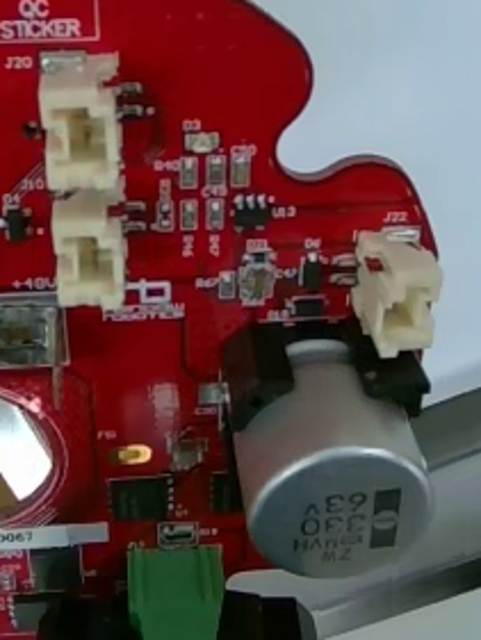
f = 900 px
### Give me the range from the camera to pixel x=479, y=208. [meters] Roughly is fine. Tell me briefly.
Pixel x=479, y=208 sits about 0.19 metres away.

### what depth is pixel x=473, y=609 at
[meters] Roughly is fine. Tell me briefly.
Roughly 0.26 metres.

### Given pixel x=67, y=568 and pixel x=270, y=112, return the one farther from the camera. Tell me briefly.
I'd go with pixel x=67, y=568.

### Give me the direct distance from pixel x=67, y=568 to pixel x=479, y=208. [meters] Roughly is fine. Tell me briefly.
Straight line: 0.12 metres.

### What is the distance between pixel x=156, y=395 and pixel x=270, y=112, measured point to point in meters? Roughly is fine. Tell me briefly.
It comes to 0.03 metres.

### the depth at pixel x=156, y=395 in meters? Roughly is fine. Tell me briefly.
The depth is 0.10 metres.

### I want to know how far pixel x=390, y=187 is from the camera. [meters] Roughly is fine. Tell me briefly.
0.08 metres.

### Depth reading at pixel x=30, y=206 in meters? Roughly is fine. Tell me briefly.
Estimated at 0.08 metres.

